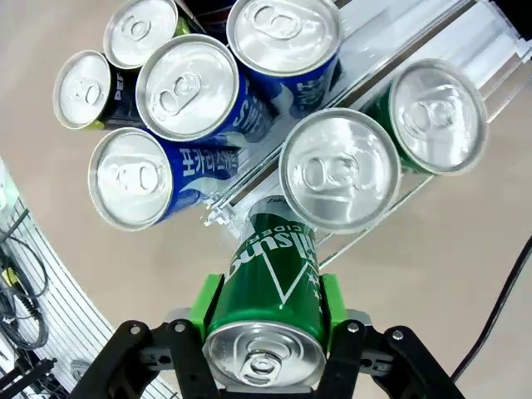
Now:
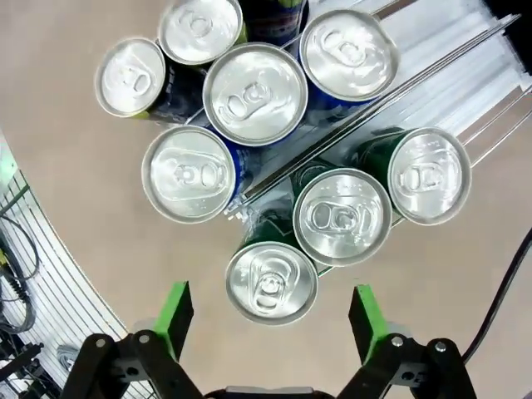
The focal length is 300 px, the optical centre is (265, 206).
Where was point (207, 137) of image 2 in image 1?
[144, 138]
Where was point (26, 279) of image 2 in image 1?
[37, 297]
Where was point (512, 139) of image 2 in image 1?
[514, 113]
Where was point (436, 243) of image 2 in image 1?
[439, 236]
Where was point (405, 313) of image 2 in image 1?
[410, 314]
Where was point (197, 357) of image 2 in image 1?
hidden
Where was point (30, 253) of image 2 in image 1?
[39, 271]
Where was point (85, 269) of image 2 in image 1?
[82, 284]
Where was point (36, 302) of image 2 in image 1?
[48, 318]
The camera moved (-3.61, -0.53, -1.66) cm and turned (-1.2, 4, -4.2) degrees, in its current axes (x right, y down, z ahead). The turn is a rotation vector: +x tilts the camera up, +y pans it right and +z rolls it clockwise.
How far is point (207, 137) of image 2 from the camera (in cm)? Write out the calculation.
Same point in image 1: (144, 138)
Lens distortion: too large to triangulate
Depth by eye ~ 14.4 cm
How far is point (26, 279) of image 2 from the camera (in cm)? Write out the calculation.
Same point in image 1: (37, 297)
Lens distortion: too large to triangulate
Depth by eye ~ 49.0 cm
